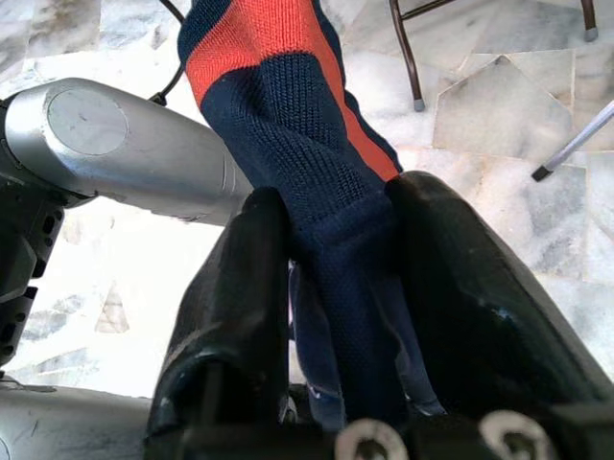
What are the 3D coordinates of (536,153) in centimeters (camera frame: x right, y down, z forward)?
(52.9, -16.7, 88.8)

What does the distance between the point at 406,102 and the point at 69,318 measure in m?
1.052

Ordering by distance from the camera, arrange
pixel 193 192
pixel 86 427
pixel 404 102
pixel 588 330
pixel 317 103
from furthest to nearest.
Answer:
pixel 404 102
pixel 588 330
pixel 193 192
pixel 86 427
pixel 317 103

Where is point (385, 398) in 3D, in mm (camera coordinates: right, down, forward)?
(15, 33, 73)

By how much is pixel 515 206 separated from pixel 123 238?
99.2 centimetres

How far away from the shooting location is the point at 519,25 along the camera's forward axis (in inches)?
40.17

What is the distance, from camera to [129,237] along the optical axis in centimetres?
105.3

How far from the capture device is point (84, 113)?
0.276 metres

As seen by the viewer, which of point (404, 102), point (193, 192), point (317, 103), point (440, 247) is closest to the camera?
point (440, 247)

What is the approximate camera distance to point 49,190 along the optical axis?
0.936 ft

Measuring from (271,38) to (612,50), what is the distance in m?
1.195

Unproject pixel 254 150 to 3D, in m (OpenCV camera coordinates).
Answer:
(-0.012, -0.018, 0.090)

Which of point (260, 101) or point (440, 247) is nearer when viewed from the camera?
point (440, 247)

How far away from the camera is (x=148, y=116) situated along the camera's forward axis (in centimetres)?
30.1

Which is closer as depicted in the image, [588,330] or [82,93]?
[82,93]

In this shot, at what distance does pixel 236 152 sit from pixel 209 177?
243mm

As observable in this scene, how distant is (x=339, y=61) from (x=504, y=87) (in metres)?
1.026

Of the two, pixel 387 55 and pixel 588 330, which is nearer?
pixel 588 330

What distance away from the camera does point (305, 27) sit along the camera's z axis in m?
0.094

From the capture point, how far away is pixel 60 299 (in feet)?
3.395

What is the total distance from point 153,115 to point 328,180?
0.271 m

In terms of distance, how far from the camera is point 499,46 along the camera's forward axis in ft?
3.313

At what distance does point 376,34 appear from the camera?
3.658 feet
